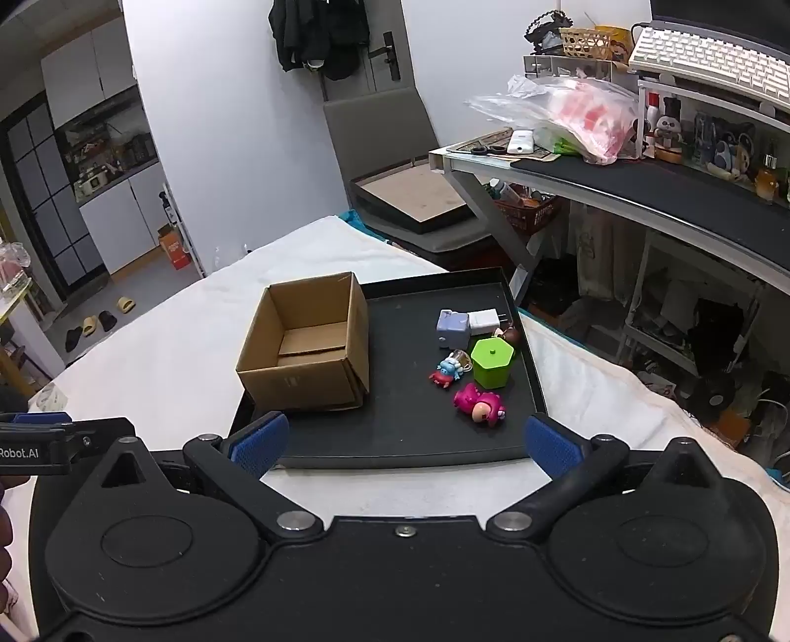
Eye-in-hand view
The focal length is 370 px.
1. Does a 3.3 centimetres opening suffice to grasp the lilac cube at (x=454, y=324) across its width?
nope
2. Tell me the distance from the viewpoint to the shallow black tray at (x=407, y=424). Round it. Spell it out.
forty-three centimetres
